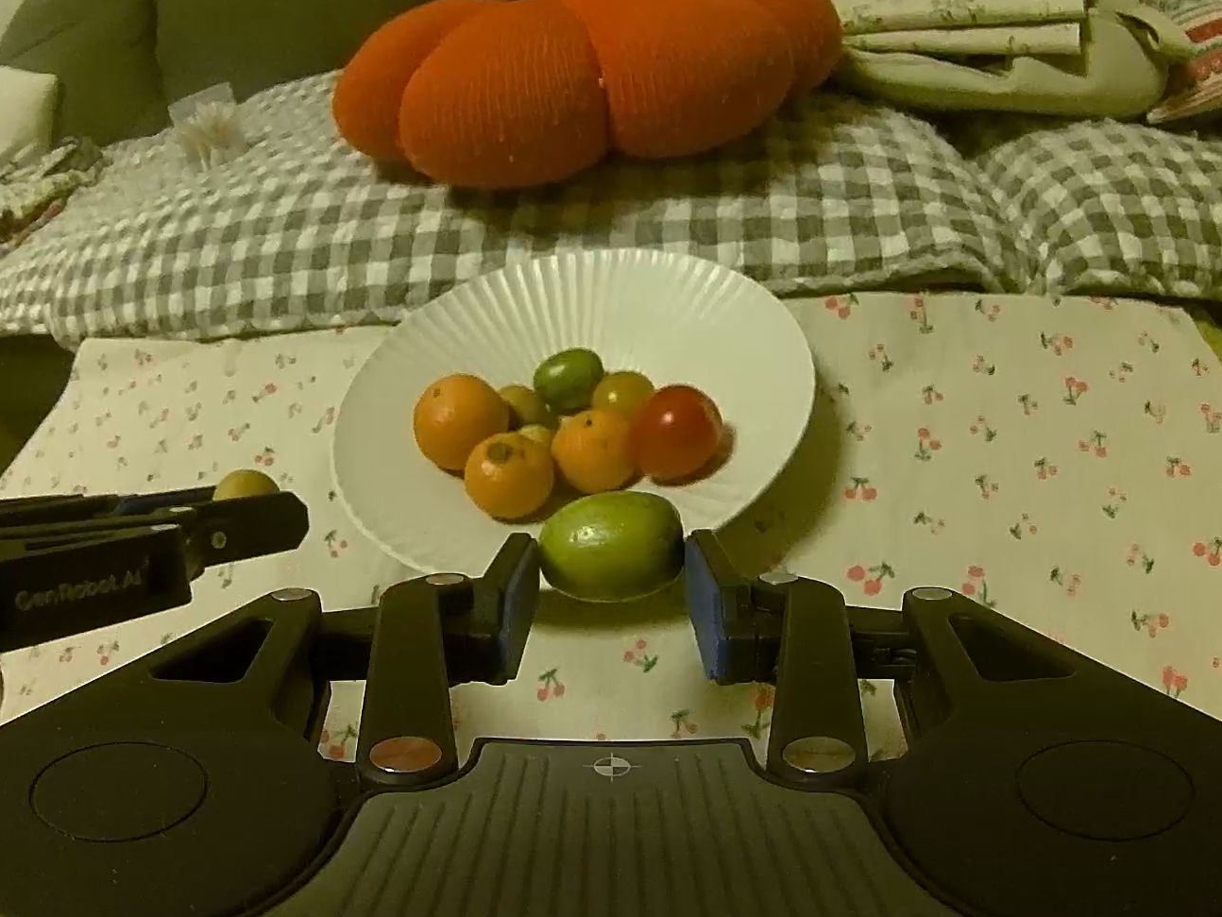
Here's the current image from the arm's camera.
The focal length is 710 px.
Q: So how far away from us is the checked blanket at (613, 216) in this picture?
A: 401 millimeters
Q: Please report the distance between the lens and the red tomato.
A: 259 millimeters
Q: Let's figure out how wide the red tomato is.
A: 36 millimeters
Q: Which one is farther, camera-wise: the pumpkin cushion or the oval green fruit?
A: the pumpkin cushion
